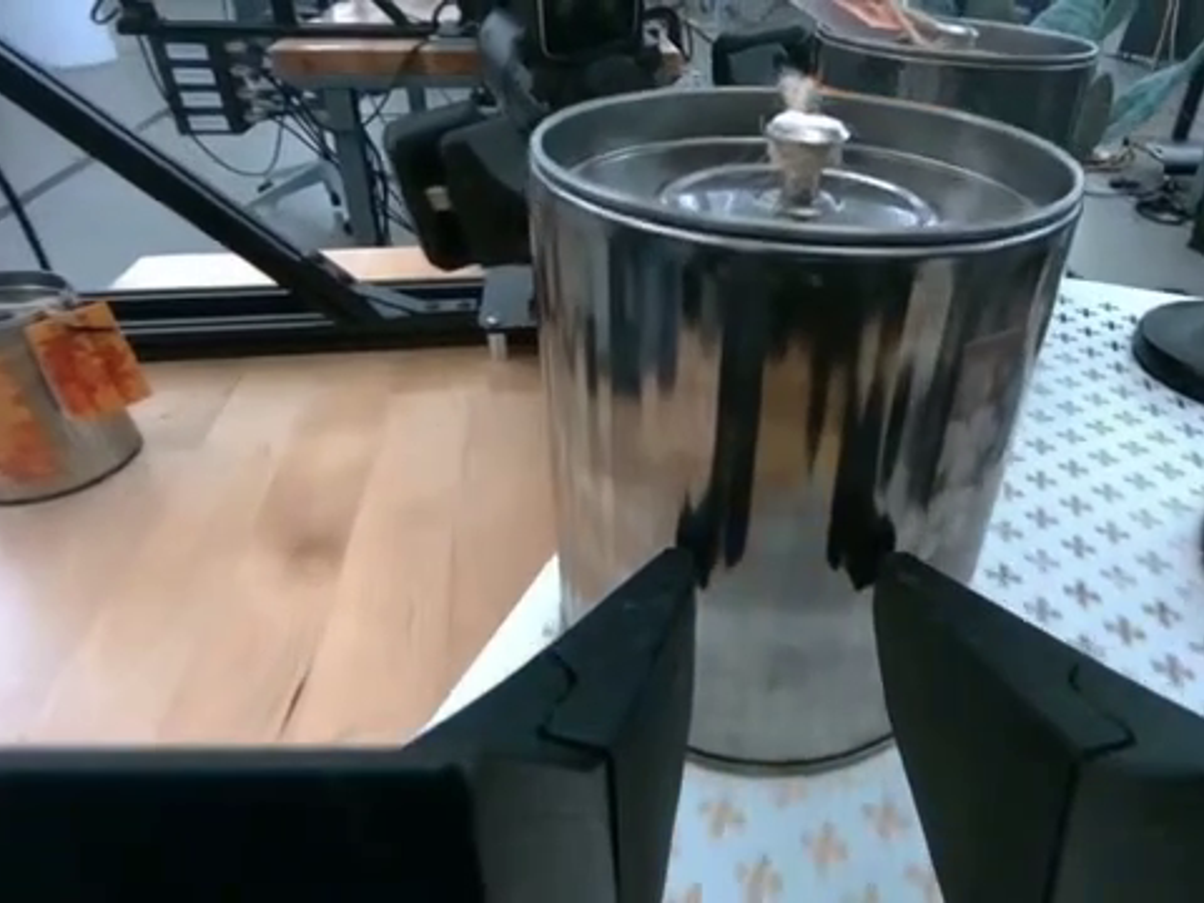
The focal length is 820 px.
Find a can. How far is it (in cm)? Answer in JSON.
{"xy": [798, 272], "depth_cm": 8.4}
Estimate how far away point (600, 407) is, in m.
0.103
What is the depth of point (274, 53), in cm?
149.9
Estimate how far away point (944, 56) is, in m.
0.193
